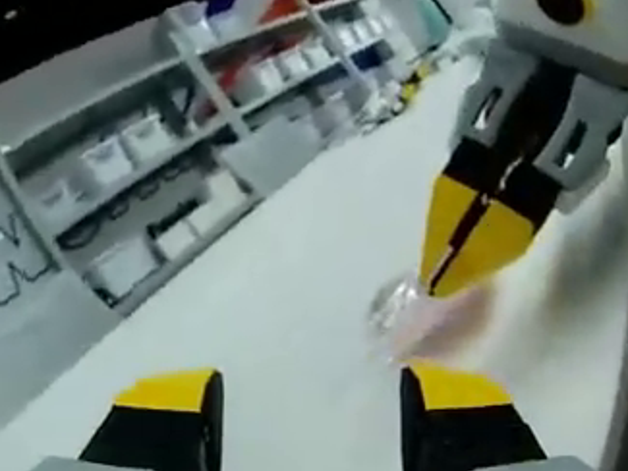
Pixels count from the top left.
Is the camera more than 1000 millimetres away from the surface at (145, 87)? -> Yes.
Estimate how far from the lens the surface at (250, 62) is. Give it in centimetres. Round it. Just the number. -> 365
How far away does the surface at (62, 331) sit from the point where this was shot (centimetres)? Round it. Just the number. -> 130
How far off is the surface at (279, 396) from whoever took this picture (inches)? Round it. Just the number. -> 11
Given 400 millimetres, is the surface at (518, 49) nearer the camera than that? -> Yes.
